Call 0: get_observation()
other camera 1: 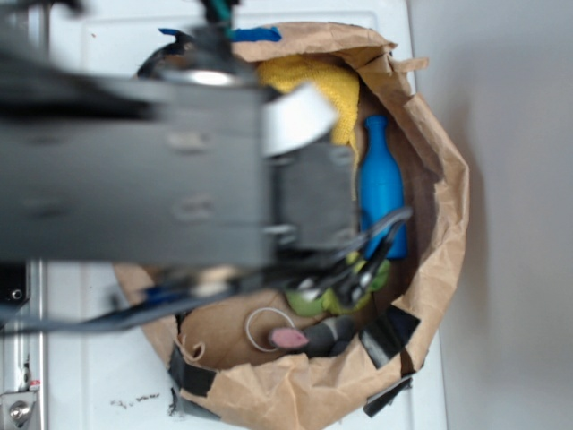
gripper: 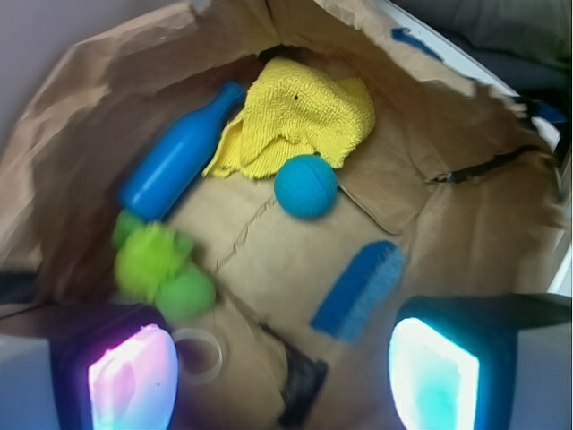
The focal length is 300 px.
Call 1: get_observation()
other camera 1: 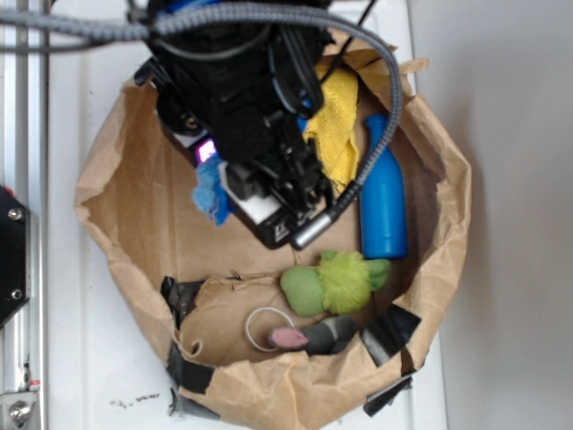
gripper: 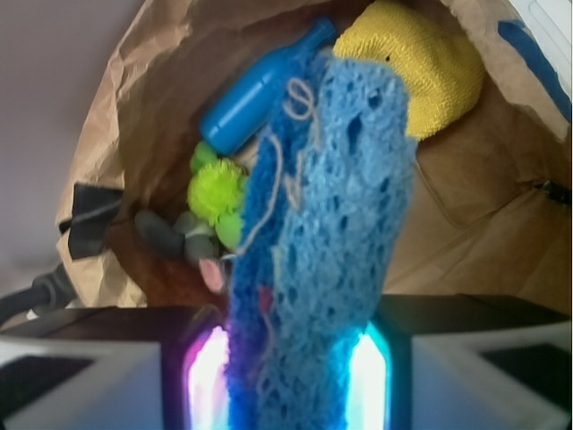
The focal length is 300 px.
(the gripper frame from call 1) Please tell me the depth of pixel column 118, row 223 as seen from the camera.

0.19 m

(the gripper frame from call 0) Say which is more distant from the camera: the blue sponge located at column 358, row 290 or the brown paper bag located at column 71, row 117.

the blue sponge

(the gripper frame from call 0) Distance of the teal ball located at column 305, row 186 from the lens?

0.17 m

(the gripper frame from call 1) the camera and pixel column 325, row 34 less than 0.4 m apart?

yes

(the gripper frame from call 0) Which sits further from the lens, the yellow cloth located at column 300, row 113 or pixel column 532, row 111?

the yellow cloth located at column 300, row 113

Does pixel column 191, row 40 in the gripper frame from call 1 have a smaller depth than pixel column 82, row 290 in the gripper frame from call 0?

yes

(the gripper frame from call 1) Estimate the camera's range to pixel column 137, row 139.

0.17 m

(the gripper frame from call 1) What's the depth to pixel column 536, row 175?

0.16 m

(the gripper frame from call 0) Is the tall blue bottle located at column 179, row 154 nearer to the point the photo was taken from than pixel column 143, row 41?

no

